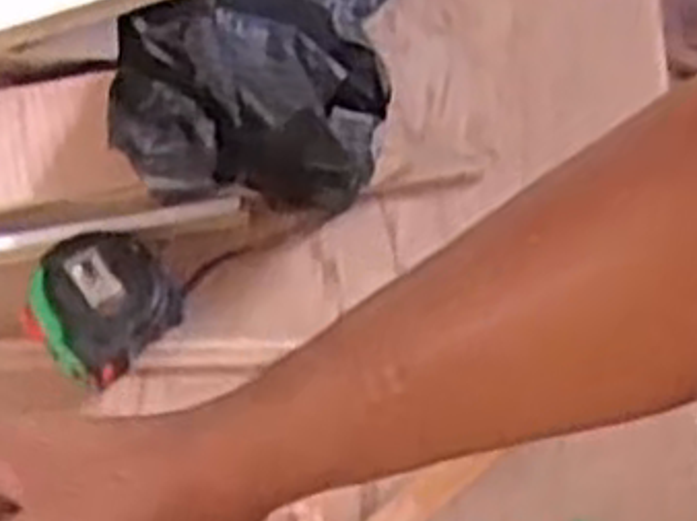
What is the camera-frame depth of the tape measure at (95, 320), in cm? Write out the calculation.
Edge pixels: (42, 343), (161, 257)
True size across the view ≈ 7.5 cm
Size in the image = sqrt((161 - 42)^2 + (343 - 257)^2) = 147 px
Focal length ≈ 1460 px
Distance = focal length * true size / size in the image = 1460 * 7.5 / 147 = 74.5 cm
